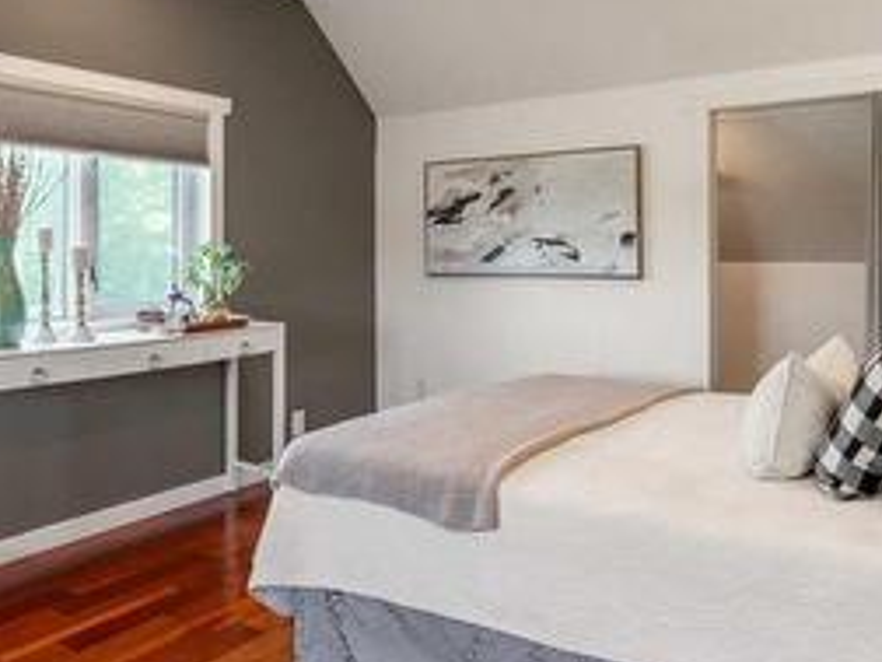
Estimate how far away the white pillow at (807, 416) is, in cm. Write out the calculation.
Edge pixels: (835, 336), (760, 479)
Real span ≈ 36.8 cm
Span in pixels = √((835 - 760)² + (479 - 336)²) = 161 px
Focal length ≈ 840 px
Distance = focal length × real span / span in pixels = 840 × 36.8 / 161 = 192.0 cm
